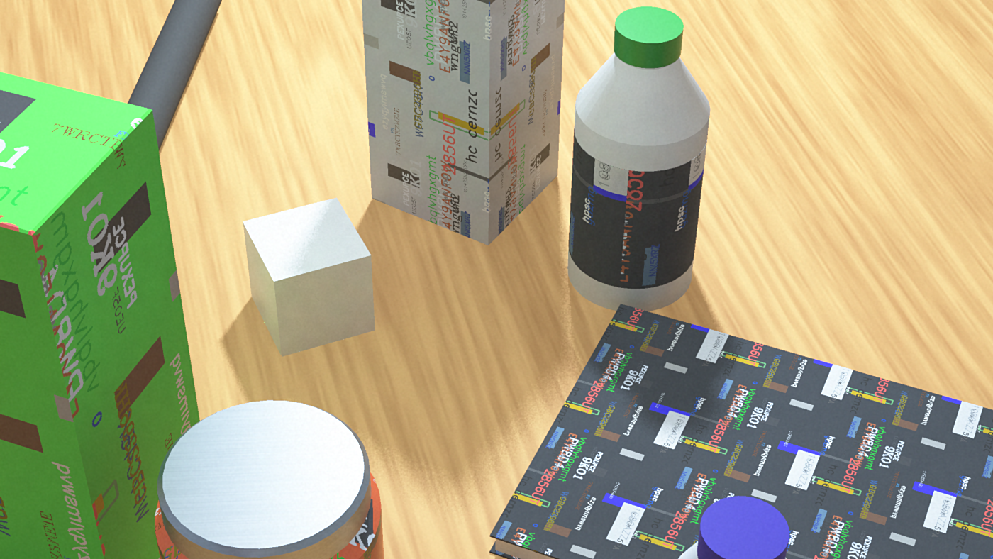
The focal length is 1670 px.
Estimate the distance from the camera to the bottle at (638, 168). [m] Format: JSON
Answer: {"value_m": 0.742}
Estimate the distance from the camera to point (941, 411). [m] Format: JSON
Answer: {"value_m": 0.733}
Estimate the distance from the camera to the cube at (310, 276). [m] Format: JSON
Answer: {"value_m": 0.749}
Estimate the distance from the camera to point (585, 527). [m] Format: JSON
Answer: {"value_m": 0.681}
Estimate the distance from the camera to point (173, 491). [m] Format: JSON
Answer: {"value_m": 0.555}
Estimate the distance from the camera to point (114, 299). [m] Format: JSON
Answer: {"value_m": 0.580}
Give the depth of point (543, 172) relative to the camera. [m] Format: JSON
Answer: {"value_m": 0.860}
